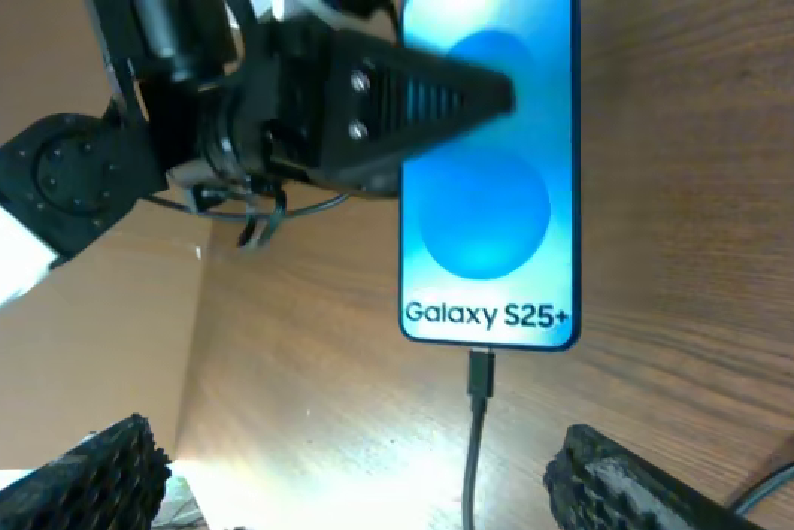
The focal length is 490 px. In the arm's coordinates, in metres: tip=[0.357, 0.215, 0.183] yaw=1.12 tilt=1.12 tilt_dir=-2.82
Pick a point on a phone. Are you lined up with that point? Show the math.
Phone: at (488, 178)
Spot straight below the gripper: (743, 423)
Offset right in the picture: about -0.035 m
Offset up in the picture: about 0.095 m
Picture right, in the arm's axes = (cos(yaw), sin(yaw)) = (cos(1.12), sin(1.12)) = (0.436, 0.900)
Picture up, in the arm's axes = (-sin(yaw), cos(yaw)) = (-0.900, 0.436)
Move = offset right * picture right + offset up * picture up = -0.035 * (0.436, 0.900) + 0.095 * (-0.900, 0.436) = (-0.101, 0.010) m
New position = tip + move = (0.357, 0.215) + (-0.101, 0.010) = (0.256, 0.225) m
Length of the move = sqrt((-0.101)^2 + 0.010^2) = 0.101 m
Lined up (within 0.02 m)? 0.101 >= 0.02, so no
